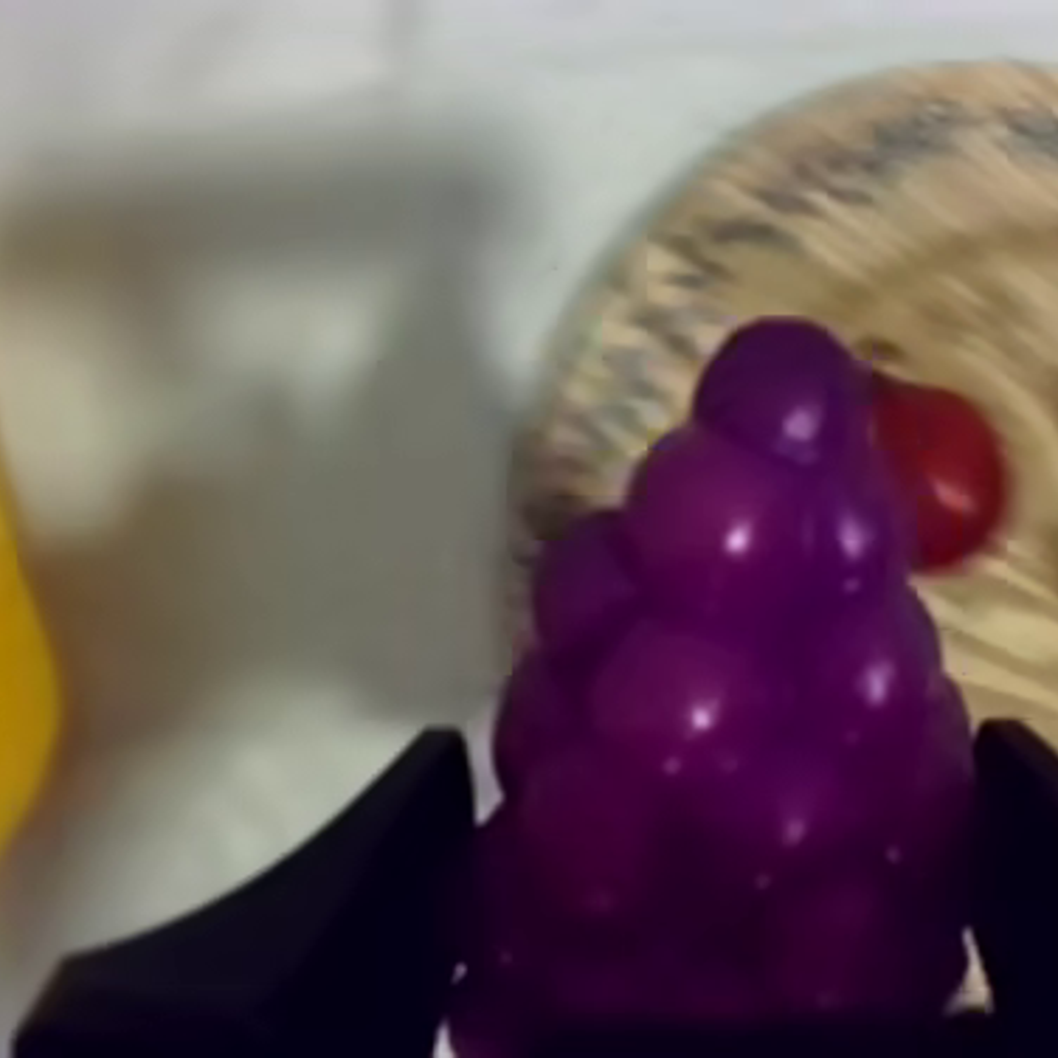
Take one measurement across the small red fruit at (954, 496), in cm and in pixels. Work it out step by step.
Physical span ≈ 4.5 cm
Edge pixels: (923, 387), (971, 555)
Apparent span = √((971 − 923)² + (555 − 387)²) = 175 px
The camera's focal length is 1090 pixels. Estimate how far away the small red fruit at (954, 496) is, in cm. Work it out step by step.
Distance = focal length × physical span ÷ apparent span = 1090 × 4.5 ÷ 175 = 28.0 cm
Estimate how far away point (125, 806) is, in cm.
30.6
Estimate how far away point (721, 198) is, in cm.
29.5
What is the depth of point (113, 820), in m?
0.31
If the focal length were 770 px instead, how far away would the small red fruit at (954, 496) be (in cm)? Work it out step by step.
Distance = focal length × physical span ÷ apparent span = 770 × 4.5 ÷ 175 = 19.8 cm
